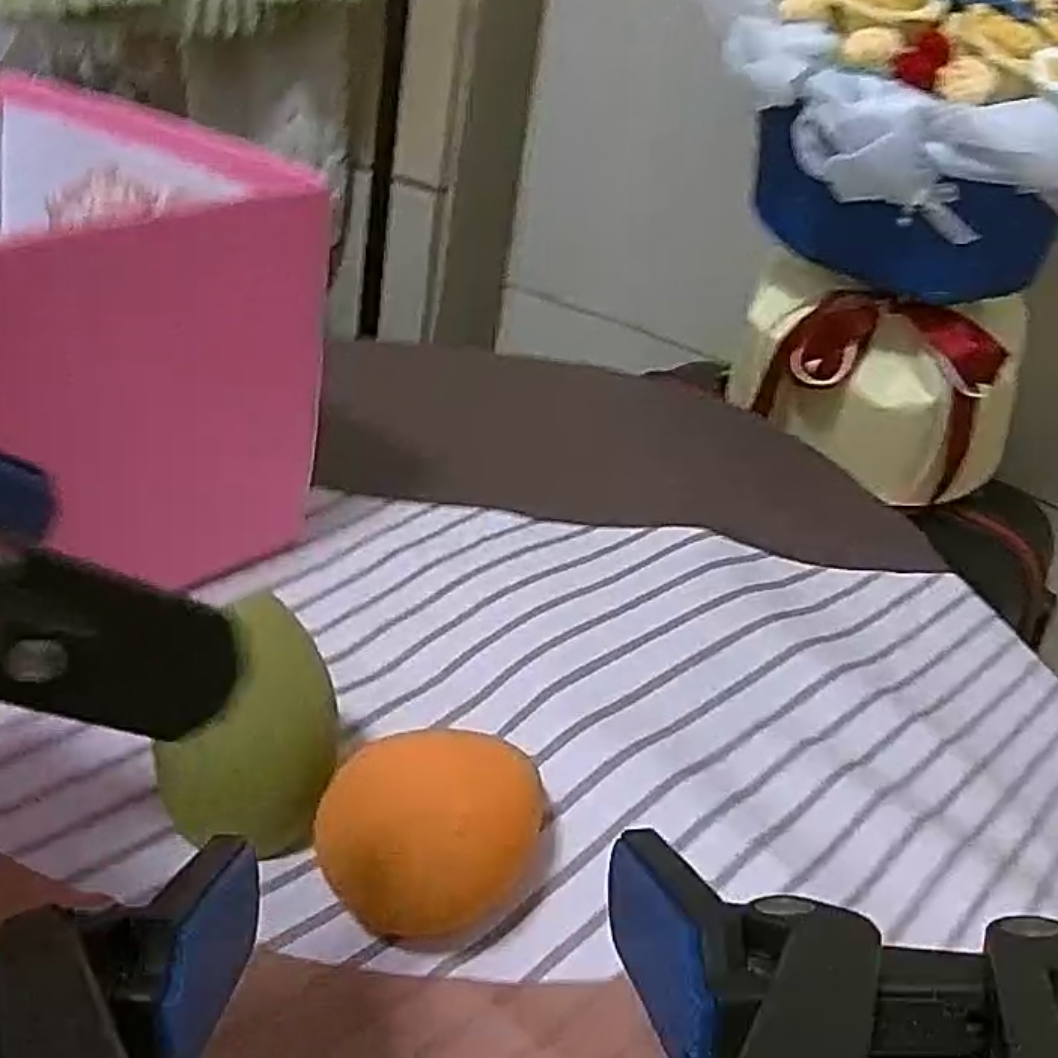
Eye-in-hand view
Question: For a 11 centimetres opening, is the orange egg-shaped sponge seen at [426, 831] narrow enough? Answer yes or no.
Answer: Yes

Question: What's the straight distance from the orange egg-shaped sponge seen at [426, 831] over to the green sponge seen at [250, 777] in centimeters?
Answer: 3.9 centimetres

